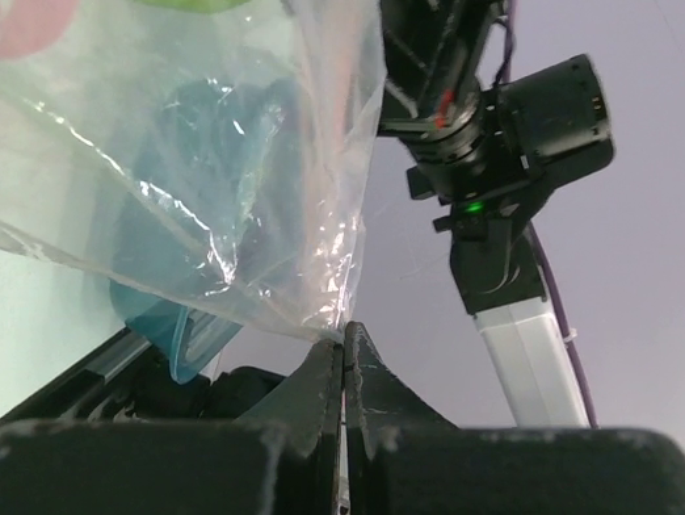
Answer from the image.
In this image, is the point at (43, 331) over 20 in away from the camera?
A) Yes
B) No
B)
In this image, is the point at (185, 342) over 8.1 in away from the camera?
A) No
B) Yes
B)
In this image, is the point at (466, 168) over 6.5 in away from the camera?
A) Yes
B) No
A)
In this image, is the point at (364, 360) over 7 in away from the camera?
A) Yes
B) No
B)
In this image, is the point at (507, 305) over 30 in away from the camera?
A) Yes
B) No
B)
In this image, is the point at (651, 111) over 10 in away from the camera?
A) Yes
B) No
A)
